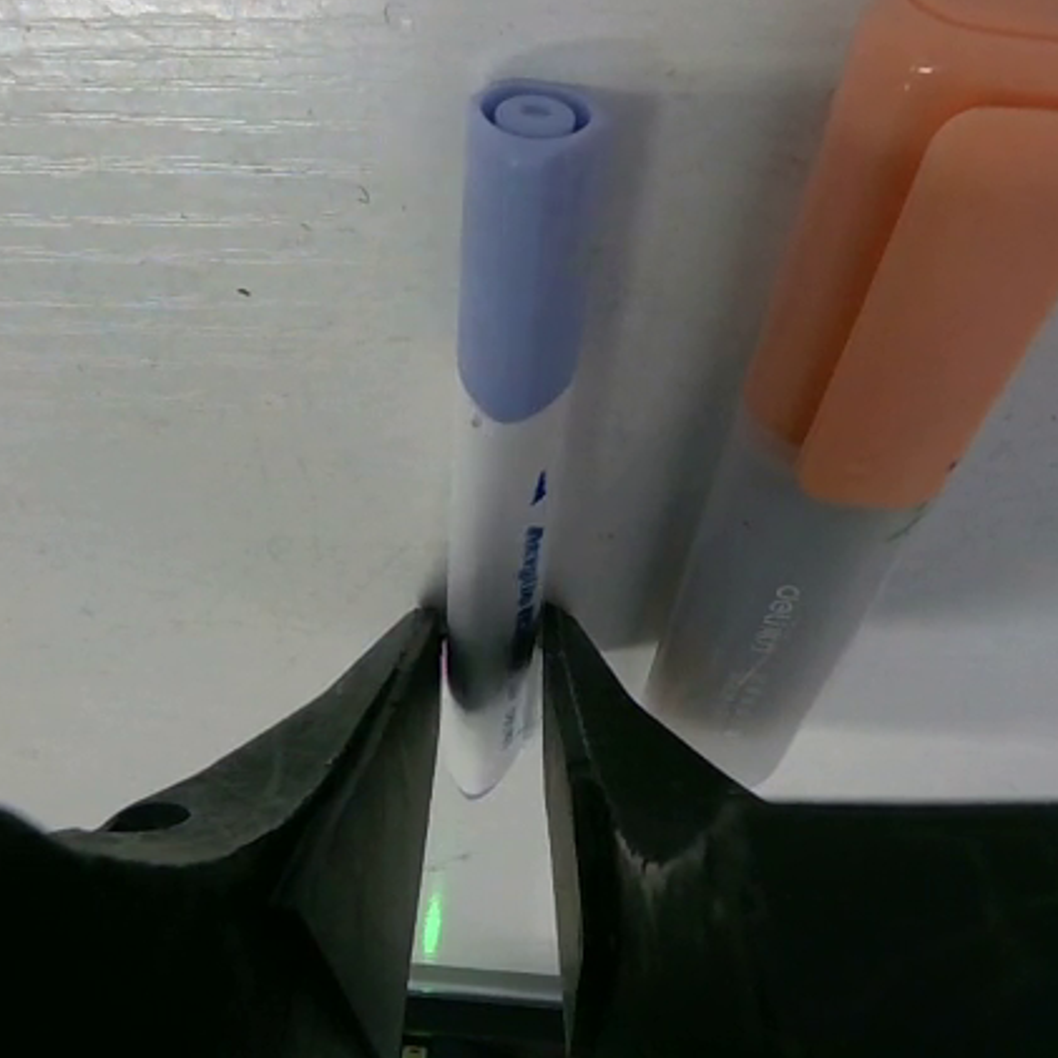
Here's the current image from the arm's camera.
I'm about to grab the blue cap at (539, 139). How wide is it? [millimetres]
I'd say 11 mm.

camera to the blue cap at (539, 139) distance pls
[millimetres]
Its depth is about 81 mm.

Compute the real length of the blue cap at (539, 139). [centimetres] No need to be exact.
It's 3 cm long.

